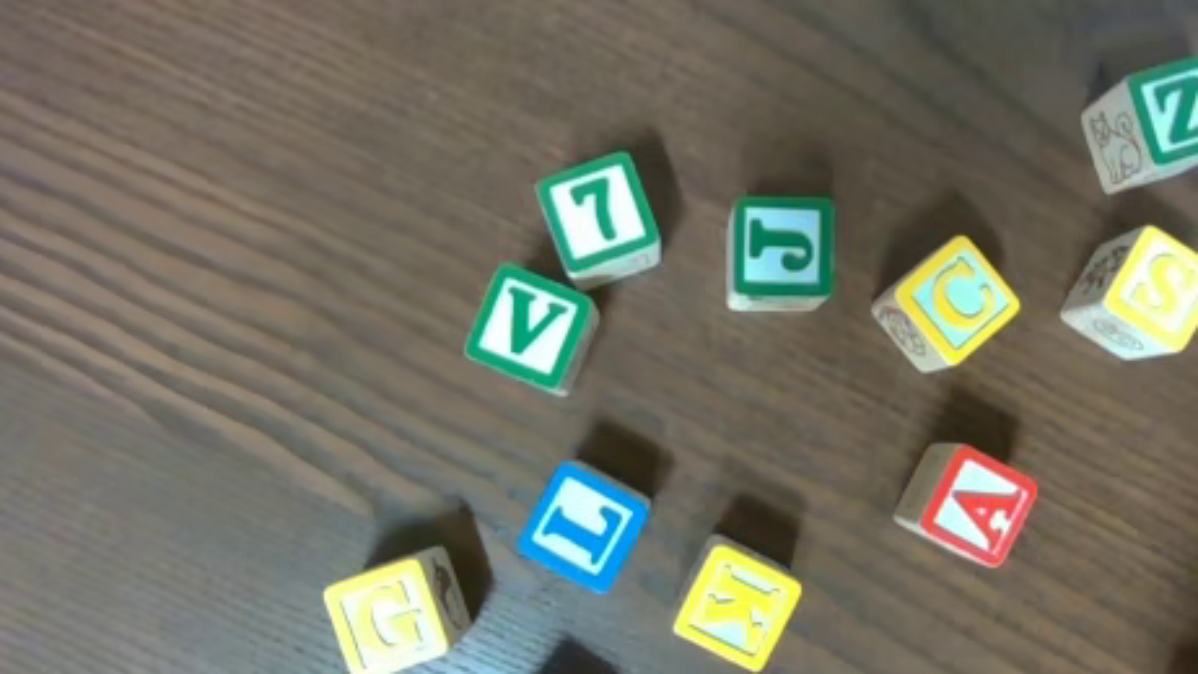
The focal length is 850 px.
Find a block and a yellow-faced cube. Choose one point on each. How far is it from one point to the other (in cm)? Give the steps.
Block: at (950, 304), depth ~ 25.6 cm
Yellow-faced cube: at (398, 610), depth ~ 24.8 cm
Offset in the image plane ~ 18.9 cm
Depth offset = 25.6 - 24.8 = 0.8 cm
Distance = sqrt(offset in the image plane**2 + depth offset**2) = sqrt(18.9**2 + 0.8**2) = 18.9 cm
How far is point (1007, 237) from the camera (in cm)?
28.8
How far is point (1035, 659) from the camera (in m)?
0.289
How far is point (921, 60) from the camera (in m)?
0.286
